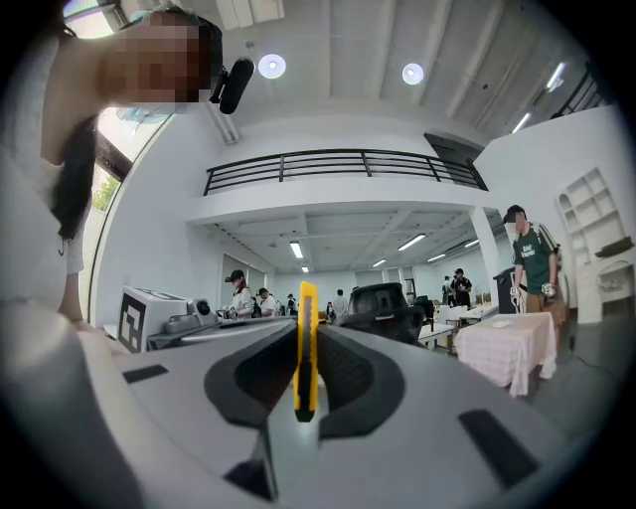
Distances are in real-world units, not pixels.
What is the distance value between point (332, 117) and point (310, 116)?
50.9 centimetres

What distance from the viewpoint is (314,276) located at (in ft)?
16.260

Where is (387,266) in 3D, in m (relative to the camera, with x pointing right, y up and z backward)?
(2.561, -0.410, -4.816)

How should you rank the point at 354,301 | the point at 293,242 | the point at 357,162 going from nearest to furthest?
the point at 354,301
the point at 357,162
the point at 293,242

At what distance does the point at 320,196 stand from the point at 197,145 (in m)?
2.593

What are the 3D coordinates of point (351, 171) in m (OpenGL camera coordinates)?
(0.675, 1.434, -2.350)

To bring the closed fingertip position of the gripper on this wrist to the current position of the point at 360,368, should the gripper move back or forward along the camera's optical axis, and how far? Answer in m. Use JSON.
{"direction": "back", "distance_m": 0.043}

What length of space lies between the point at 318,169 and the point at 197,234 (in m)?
2.474

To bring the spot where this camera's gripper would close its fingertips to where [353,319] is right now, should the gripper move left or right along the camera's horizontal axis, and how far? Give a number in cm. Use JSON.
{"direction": "right", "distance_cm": 21.6}

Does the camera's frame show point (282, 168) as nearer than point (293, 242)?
Yes

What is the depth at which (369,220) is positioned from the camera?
9.624 feet

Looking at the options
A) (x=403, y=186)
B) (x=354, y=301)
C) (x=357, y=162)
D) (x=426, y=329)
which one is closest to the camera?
(x=354, y=301)

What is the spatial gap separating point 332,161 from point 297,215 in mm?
1187

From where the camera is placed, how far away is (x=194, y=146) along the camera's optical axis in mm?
1975

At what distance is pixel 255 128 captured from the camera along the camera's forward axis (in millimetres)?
2850

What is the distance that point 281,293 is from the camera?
4.862 m

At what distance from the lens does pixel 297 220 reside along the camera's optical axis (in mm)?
2798

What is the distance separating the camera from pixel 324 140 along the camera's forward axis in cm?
260.6

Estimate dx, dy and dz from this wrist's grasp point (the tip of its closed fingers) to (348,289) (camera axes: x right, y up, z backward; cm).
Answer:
(119.0, -108.5, -466.0)

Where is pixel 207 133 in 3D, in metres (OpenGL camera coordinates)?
(-2.164, 2.510, -2.225)

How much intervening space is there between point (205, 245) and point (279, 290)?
2.879m

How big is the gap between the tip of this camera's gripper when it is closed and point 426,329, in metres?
2.398

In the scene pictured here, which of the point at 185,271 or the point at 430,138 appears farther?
the point at 430,138

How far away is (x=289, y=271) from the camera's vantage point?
510.8 centimetres

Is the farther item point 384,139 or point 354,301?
point 384,139

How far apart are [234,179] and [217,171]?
59.2cm

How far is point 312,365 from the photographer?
95 millimetres
